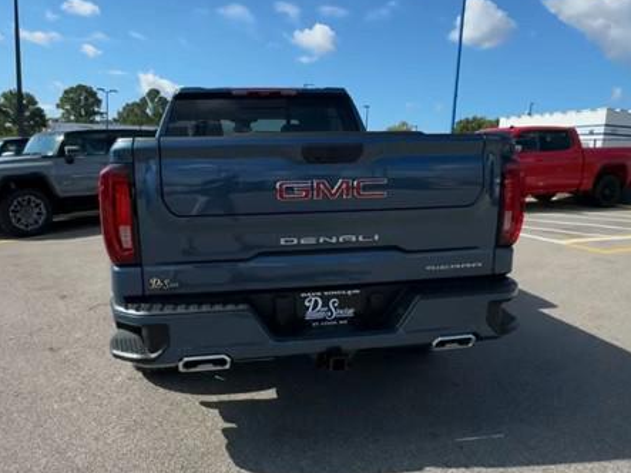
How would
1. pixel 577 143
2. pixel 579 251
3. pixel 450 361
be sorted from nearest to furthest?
pixel 450 361 → pixel 579 251 → pixel 577 143

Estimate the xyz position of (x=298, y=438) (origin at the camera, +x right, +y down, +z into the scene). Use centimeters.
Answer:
(-9, 111, 307)

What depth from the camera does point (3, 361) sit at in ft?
13.5

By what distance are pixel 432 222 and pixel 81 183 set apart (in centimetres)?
914

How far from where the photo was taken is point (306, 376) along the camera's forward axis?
3856 millimetres

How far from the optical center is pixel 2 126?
75135 mm

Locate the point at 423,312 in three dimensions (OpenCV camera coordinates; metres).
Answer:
(0.56, 0.39, 2.89)

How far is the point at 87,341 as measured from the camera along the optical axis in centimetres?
453

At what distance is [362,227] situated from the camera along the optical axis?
113 inches

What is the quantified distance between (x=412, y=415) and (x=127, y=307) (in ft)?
5.79

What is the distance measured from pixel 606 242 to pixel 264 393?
24.0 feet

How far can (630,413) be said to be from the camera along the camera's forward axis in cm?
330

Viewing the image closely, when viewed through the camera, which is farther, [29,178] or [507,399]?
[29,178]

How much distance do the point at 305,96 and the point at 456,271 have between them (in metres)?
2.24

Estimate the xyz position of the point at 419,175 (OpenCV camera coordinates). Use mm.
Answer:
(534, -311, 2875)

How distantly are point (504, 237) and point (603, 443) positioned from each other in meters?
1.21

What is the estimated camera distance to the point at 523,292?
19.3 ft

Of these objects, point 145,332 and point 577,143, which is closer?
point 145,332

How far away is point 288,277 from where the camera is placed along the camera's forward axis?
281 centimetres

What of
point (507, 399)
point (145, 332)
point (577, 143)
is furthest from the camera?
point (577, 143)

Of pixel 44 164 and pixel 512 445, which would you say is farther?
pixel 44 164

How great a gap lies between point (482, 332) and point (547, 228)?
27.4 ft

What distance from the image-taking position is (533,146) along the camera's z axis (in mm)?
13327
